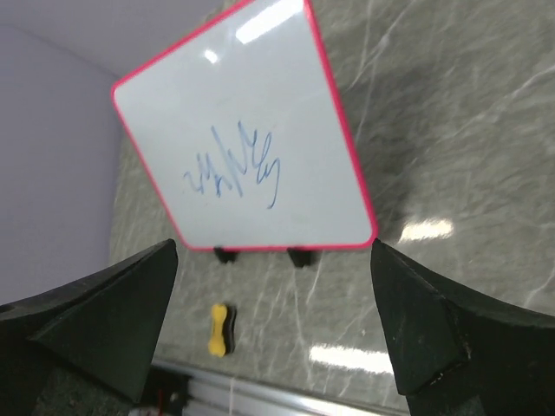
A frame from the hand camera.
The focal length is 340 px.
Operator: Could you tell me whether the eraser at pixel column 219, row 329 would fit into a gap 0.02 m wide? (yes/no)
Robot: no
Operator: Estimate the actual length of the eraser at pixel column 219, row 329. In metres, please.
Robot: That's around 0.08 m.
Operator: How far does the whiteboard at pixel column 251, row 147 lie from the point of view of this shot? In metres, please.
Robot: Close to 0.40 m.
Operator: Compute the depth of the eraser at pixel column 219, row 329 in camera coordinates. In metres, please.
Robot: The camera is 0.51 m from the eraser at pixel column 219, row 329.
